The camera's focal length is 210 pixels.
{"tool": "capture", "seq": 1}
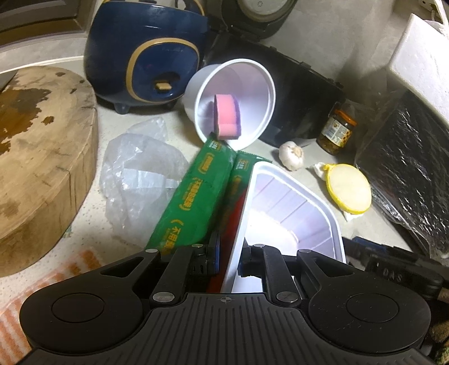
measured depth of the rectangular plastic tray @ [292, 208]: 8.3 inches
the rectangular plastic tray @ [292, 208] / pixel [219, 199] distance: 3.1 inches
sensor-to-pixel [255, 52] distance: 12.9 inches
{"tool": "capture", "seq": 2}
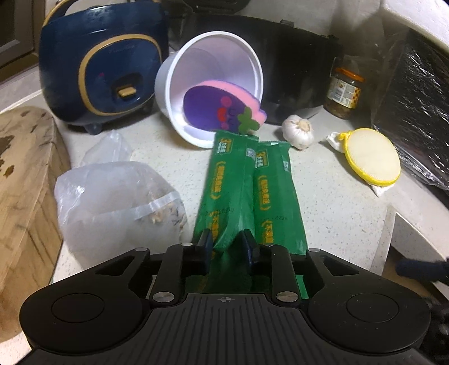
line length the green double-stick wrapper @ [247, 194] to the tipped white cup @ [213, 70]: 7.6 inches
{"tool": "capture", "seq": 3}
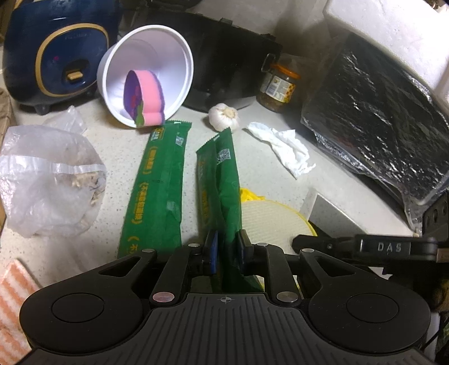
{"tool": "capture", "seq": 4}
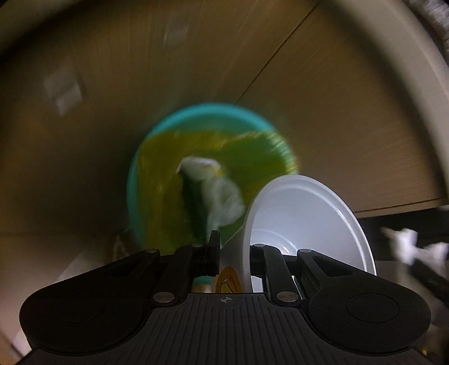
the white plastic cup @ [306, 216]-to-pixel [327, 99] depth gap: 4.4 inches
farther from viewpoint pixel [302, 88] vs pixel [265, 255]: pixel [302, 88]
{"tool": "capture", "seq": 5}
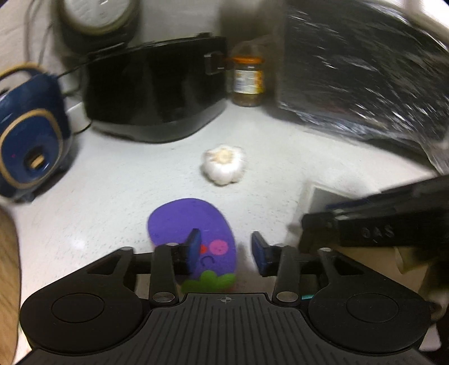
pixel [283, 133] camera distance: 14.3 inches
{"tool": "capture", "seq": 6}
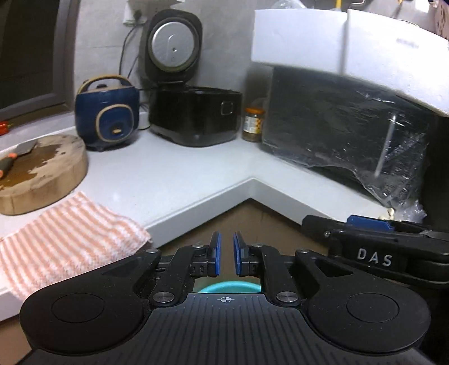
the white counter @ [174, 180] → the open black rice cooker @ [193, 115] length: 8.5 inches
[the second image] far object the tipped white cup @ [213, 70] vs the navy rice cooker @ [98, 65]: the tipped white cup
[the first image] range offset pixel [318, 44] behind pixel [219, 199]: 10.7 inches
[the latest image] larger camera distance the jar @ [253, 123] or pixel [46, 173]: the jar @ [253, 123]
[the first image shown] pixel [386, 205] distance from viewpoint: 14.9 inches
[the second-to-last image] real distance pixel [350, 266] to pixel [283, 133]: 12.7 inches
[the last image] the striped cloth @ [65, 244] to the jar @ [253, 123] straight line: 24.3 inches
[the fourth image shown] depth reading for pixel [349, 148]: 12.7 inches
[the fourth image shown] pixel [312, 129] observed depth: 14.0 inches
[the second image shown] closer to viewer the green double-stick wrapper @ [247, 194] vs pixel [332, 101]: the green double-stick wrapper @ [247, 194]
